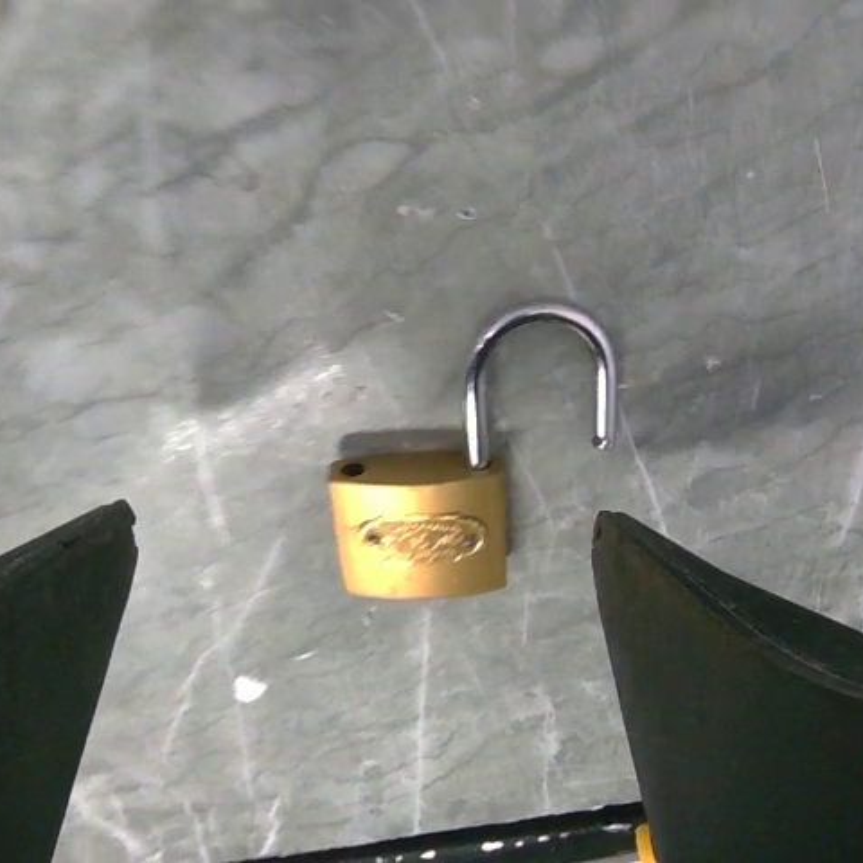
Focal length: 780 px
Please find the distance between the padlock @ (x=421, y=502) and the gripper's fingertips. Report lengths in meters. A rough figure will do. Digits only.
0.02
